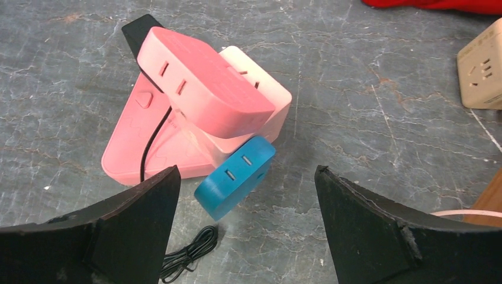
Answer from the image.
(1) Along the camera's axes (x right, y down, z forward), how many millimeters is the adapter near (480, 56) from the gripper's fingertips in x, in y, and in z? Make each value positive if it lies on that axis's positive side of the fingertips.
Solution: 196, -90, 64
(2) Please report the offset of the plug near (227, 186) from the fingertips as a signed x, y, z triple in millimeters along the camera axes x right, y down, z forward.
Solution: -11, 7, -9
